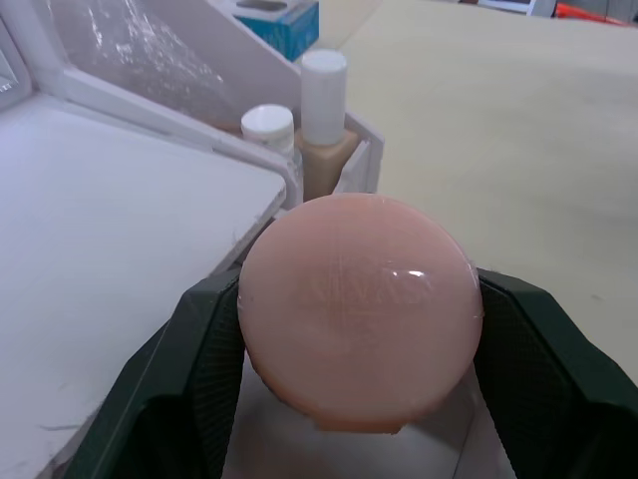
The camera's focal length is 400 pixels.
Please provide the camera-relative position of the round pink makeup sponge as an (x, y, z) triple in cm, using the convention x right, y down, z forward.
1.0, 1.5, 8.3
